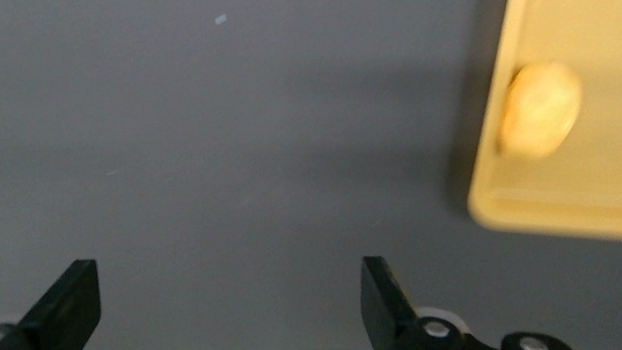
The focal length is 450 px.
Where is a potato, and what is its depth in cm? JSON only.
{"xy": [541, 107], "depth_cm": 40.0}
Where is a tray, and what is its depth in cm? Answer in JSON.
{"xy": [569, 211], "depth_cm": 46.4}
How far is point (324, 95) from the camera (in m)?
0.46
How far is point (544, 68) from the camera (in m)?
0.41
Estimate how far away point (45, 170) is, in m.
0.52
